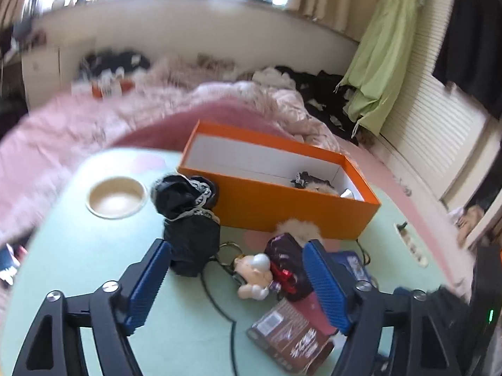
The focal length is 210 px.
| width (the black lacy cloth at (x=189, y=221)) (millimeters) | 48 |
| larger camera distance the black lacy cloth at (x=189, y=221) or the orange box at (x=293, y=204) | orange box |
